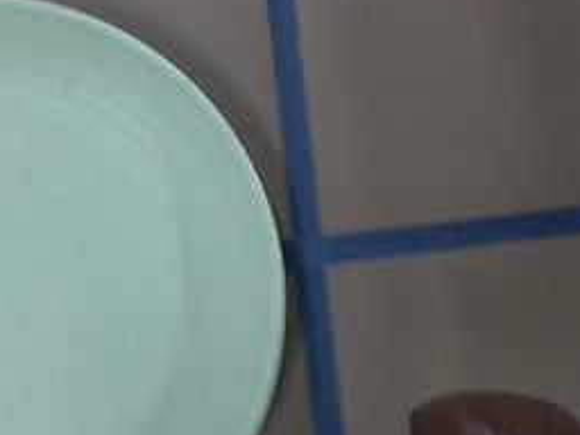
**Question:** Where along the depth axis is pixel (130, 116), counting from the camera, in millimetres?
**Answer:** The distance from the camera to pixel (130, 116) is 351 mm.

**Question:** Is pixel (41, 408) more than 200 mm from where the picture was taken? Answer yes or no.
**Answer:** yes

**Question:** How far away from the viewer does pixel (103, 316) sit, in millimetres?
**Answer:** From where the picture was taken, pixel (103, 316) is about 346 mm away.

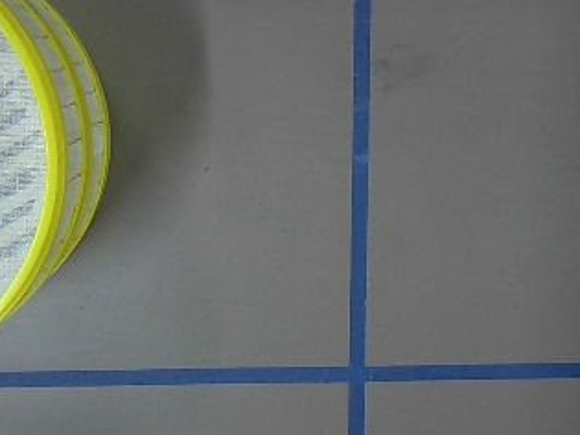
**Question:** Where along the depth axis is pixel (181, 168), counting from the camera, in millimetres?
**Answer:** The distance from the camera to pixel (181, 168) is 506 mm.

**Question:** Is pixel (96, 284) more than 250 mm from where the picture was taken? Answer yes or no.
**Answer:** yes

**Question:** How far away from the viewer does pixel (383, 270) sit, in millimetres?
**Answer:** From where the picture was taken, pixel (383, 270) is about 521 mm away.

